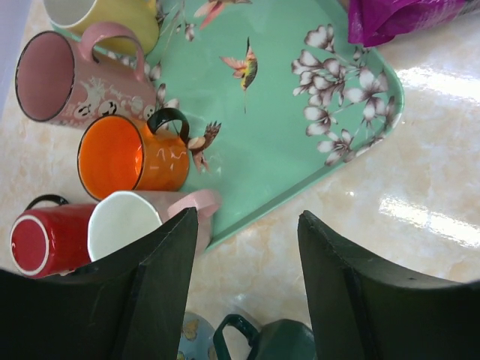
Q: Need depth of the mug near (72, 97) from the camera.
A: 26.4 centimetres
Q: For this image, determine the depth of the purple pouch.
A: 23.1 centimetres
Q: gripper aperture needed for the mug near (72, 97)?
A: 7.5 centimetres
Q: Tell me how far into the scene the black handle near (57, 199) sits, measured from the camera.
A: 41.8 centimetres
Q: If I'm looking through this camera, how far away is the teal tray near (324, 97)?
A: 29.6 centimetres
